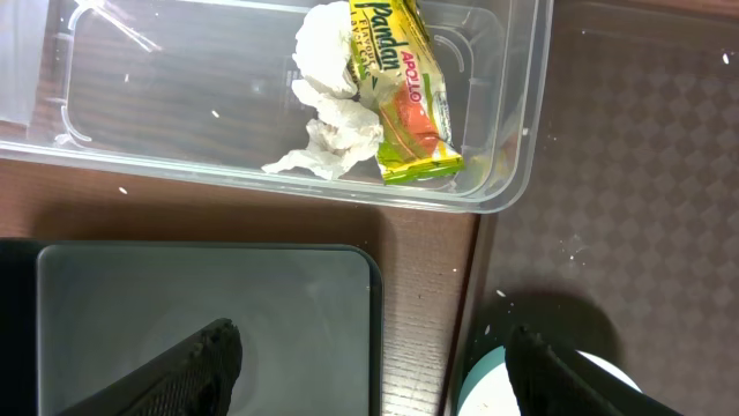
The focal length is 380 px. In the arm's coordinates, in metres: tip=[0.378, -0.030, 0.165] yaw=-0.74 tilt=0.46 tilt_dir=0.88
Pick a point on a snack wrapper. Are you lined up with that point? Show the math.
Snack wrapper: pixel (403, 94)
Where the gripper would land: (375, 257)
Offset right in the image: about 0.016 m
Offset up in the image: about 0.110 m
Image right, in the arm's axes = (cos(yaw), sin(yaw)) = (cos(-0.74), sin(-0.74)) = (0.738, -0.674)
Image up, in the arm's axes = (-sin(yaw), cos(yaw)) = (0.674, 0.738)
Move = offset right * image right + offset up * image up = 0.016 * (0.738, -0.674) + 0.110 * (0.674, 0.738) = (0.086, 0.070) m
Goal = tip + move = (0.378, -0.030) + (0.086, 0.070) = (0.464, 0.040) m
Distance to move = sqrt(0.086^2 + 0.070^2) = 0.111 m
Lined up (within 0.02 m)? 0.111 >= 0.02, so no
